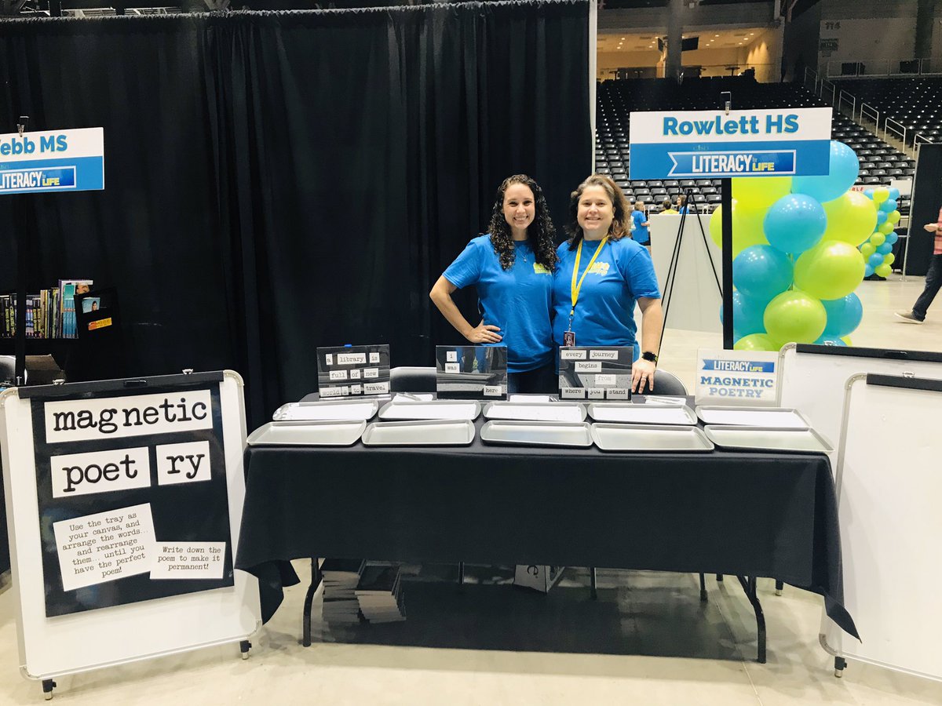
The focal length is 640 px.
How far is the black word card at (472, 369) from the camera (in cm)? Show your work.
Endpoints: (436, 373), (507, 373)
Physical size ≈ 21.7 cm
Size in pixels = 507 − 436 = 71 px
Distance = focal length × physical size ÷ size in pixels = 640 × 21.7 ÷ 71 = 195.6 cm
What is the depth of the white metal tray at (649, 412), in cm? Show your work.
Endpoints: (587, 412), (696, 416)
Physical size ≈ 30.1 cm
Size in pixels = √((696 − 587)² + (416 − 412)²) = 109 px
Distance = focal length × physical size ÷ size in pixels = 640 × 30.1 ÷ 109 = 176.7 cm
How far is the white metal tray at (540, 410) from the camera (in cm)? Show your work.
Endpoints: (482, 411), (586, 412)
Physical size ≈ 29.4 cm
Size in pixels = √((586 − 482)² + (412 − 411)²) = 104 px
Distance = focal length × physical size ÷ size in pixels = 640 × 29.4 ÷ 104 = 180.9 cm
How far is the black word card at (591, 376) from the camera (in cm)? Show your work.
Endpoints: (558, 373), (631, 373)
Physical size ≈ 21.4 cm
Size in pixels = 631 − 558 = 73 px
Distance = focal length × physical size ÷ size in pixels = 640 × 21.4 ÷ 73 = 187.6 cm
